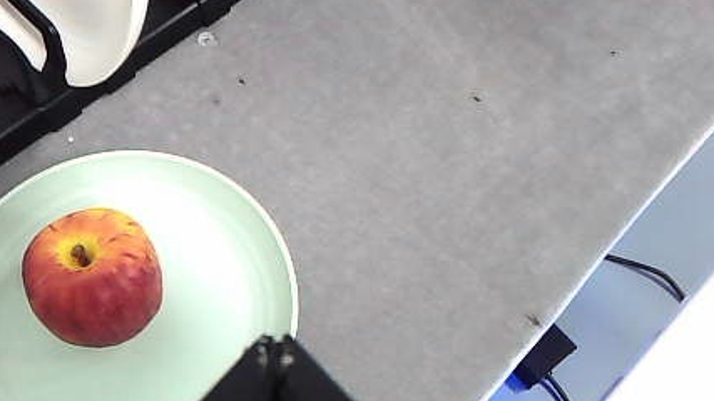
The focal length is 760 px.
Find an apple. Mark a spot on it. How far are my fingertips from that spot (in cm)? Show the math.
Where the fingertips would meet: at (274, 361), depth ≈ 13.3 cm
Apple: at (89, 266), depth ≈ 38.8 cm
Ahead = object depth − fingertip depth = 38.8 − 13.3 = 25.5 cm
Right of the fingertips ≈ -9.5 cm
Down from the fingertips ≈ 0.3 cm
Straight-line distance = √(ahead² + right² + down²) = √(25.5² + (-9.5)² + 0.3²) = 27.2 cm
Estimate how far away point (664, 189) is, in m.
0.518
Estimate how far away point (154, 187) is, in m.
0.470
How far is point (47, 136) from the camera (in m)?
0.500
